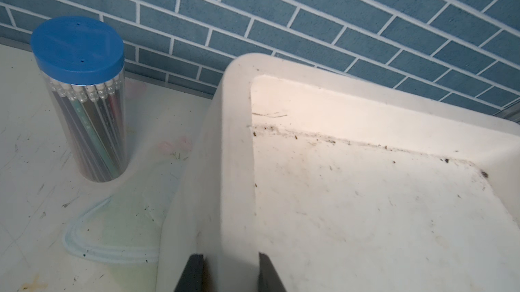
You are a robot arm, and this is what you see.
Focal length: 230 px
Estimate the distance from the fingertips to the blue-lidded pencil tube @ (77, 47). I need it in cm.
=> 19.4 centimetres
